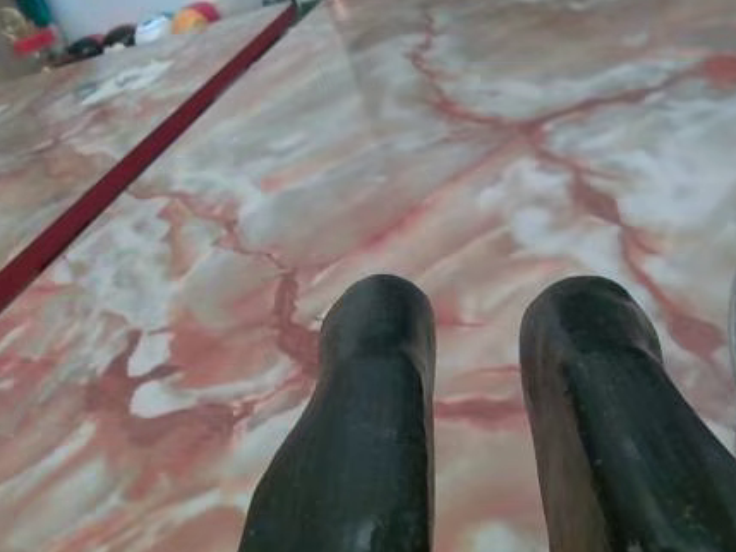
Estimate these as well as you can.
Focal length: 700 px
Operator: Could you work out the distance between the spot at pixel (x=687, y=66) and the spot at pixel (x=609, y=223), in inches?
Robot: 6 in
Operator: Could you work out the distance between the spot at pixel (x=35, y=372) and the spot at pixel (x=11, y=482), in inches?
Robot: 3 in
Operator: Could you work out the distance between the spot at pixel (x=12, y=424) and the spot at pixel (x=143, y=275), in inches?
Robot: 4 in
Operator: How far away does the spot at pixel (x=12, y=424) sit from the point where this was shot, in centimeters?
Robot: 31 cm
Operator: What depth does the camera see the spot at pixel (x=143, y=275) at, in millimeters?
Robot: 379 mm
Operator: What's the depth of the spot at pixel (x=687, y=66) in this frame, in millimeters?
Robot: 357 mm
